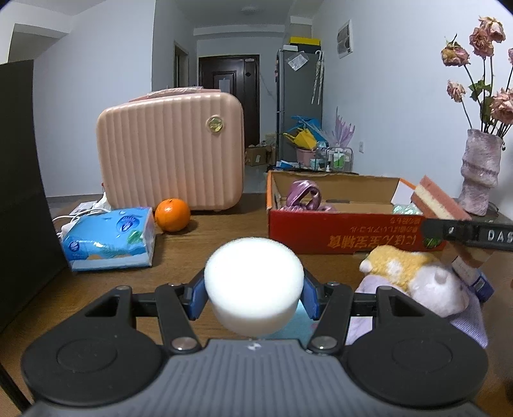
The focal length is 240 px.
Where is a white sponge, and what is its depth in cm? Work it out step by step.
Location: (253, 277)
Edge pixels: (205, 287), (302, 287)
Size in the image = 302 − 205 = 97 px
Actual size ≈ 4.8 cm
Distance = focal length × actual size / size in the image = 240 × 4.8 / 97 = 11.9 cm
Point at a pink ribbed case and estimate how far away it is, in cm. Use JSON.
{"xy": [159, 151], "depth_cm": 41.5}
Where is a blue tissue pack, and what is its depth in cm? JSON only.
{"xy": [118, 238], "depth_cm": 29.0}
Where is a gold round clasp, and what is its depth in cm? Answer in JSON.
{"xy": [214, 123], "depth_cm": 40.1}
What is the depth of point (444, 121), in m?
0.79
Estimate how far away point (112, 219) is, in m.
0.31
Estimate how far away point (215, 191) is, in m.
0.45
